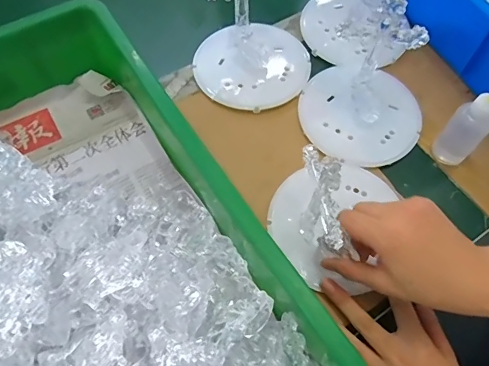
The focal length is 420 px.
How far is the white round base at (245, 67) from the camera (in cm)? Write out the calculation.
Endpoints: (193, 68), (311, 68)
Actual size ≈ 13.2 cm
Size in pixels = 311 - 193 = 118 px
Depth = focal length × actual size / size in pixels = 420 × 13.2 / 118 = 47.0 cm
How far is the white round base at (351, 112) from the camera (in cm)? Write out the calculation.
Endpoints: (298, 116), (422, 116)
Actual size ≈ 13.1 cm
Size in pixels = 422 - 298 = 124 px
Depth = focal length × actual size / size in pixels = 420 × 13.1 / 124 = 44.4 cm
